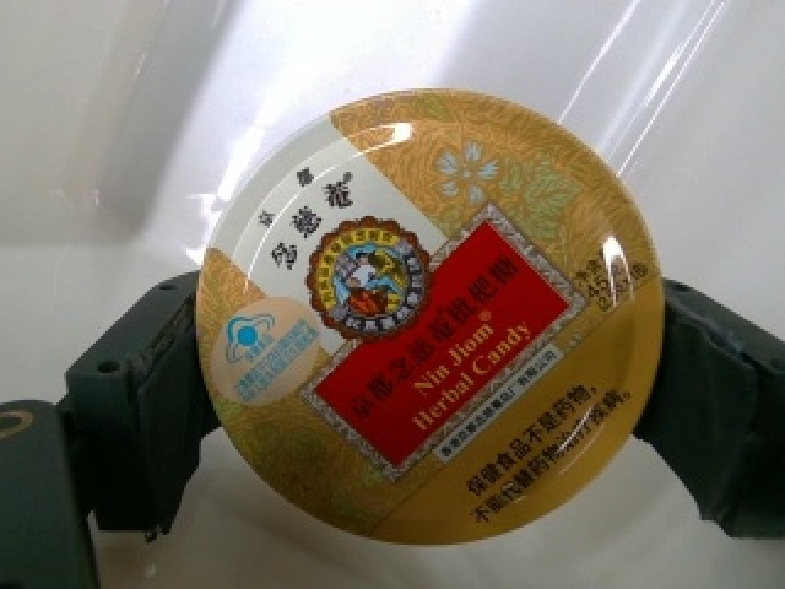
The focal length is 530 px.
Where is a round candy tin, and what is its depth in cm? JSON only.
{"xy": [430, 293], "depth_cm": 7.4}
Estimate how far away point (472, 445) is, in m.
0.077
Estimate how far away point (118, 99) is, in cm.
17.0
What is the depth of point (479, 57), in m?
0.166
